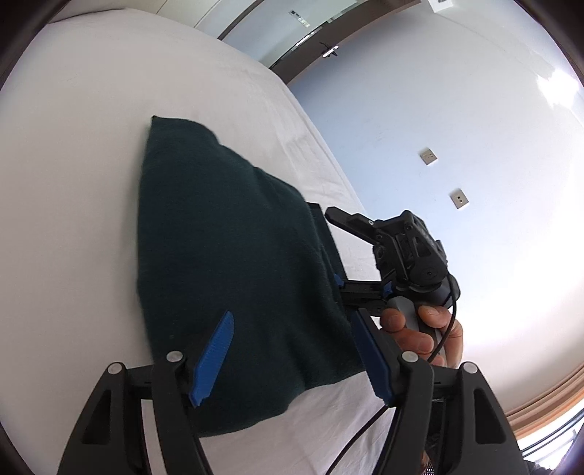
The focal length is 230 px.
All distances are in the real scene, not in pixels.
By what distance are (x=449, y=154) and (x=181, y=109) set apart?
143.0 cm

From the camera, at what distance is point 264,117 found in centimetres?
46.3

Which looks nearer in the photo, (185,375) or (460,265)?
(185,375)

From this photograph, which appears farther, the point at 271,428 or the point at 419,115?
the point at 419,115

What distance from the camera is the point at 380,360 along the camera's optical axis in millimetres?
74

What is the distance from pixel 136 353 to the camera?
11.6 cm

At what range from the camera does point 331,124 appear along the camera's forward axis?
158.2 centimetres

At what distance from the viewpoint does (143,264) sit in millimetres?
135

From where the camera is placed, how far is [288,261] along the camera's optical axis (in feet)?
0.709

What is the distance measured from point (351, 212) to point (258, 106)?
36.3cm

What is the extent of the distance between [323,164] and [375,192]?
952 mm

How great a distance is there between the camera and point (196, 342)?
8.8 cm

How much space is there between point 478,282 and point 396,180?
82.4 centimetres

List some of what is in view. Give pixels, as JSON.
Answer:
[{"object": "white bed", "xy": [73, 164]}, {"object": "dark green knitted garment", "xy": [226, 255]}]

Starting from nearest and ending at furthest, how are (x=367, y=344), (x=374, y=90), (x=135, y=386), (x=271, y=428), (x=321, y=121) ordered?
(x=135, y=386) → (x=367, y=344) → (x=271, y=428) → (x=374, y=90) → (x=321, y=121)

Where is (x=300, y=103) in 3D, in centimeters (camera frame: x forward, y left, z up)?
(175.7, -8.5, 138.5)

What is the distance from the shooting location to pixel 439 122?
1.046m

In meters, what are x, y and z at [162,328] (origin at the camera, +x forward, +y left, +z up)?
(0.130, 0.089, -0.052)
